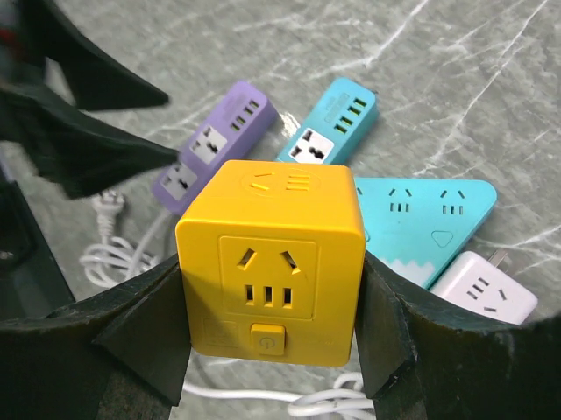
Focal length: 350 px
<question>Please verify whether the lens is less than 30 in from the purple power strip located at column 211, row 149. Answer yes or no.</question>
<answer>Yes</answer>
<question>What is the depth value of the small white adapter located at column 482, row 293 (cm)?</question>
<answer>Around 24.5 cm.</answer>
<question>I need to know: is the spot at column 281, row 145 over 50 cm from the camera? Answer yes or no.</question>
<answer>No</answer>
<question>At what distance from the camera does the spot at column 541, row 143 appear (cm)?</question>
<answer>Somewhere near 30.3 cm.</answer>
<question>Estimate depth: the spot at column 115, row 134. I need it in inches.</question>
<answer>Estimated at 9.3 in.</answer>
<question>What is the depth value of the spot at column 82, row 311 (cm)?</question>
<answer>Looks like 7.7 cm.</answer>
